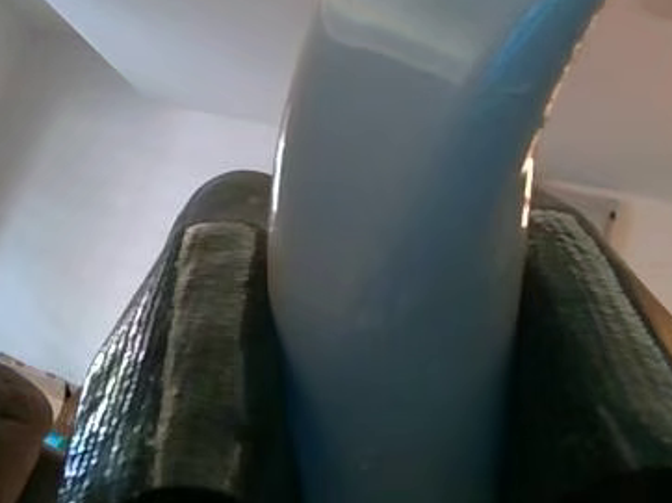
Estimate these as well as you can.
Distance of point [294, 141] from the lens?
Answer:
Point [294, 141] lies at roughly 0.064 m from the camera.
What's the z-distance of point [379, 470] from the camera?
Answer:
Point [379, 470] lies at roughly 0.065 m from the camera.
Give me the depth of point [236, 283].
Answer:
Point [236, 283] lies at roughly 0.064 m from the camera.
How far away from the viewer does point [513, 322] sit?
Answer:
The camera depth at point [513, 322] is 0.063 m.
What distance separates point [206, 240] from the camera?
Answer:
Seen from the camera, point [206, 240] lies at a depth of 0.068 m.
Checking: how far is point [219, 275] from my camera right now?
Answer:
The distance from the camera to point [219, 275] is 0.064 m.
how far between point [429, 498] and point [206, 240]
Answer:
The estimated distance from point [206, 240] to point [429, 498] is 0.029 m.
